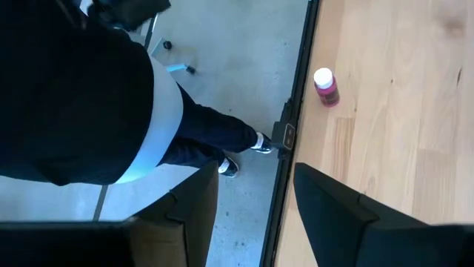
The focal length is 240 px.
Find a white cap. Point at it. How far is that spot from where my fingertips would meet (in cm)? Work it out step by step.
Where the fingertips would meet: at (259, 172), depth ≈ 10.9 cm
White cap: at (323, 74), depth ≈ 37.2 cm
Forward = object depth - fingertip depth = 37.2 - 10.9 = 26.3 cm
Right of the fingertips ≈ 12.5 cm
Down from the fingertips ≈ -10.7 cm
Distance = √(forward² + right² + down²) = √(26.3² + 12.5² + (-10.7)²) = 31.0 cm
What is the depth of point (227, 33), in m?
1.740
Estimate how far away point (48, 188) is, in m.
2.313
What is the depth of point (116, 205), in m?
1.824
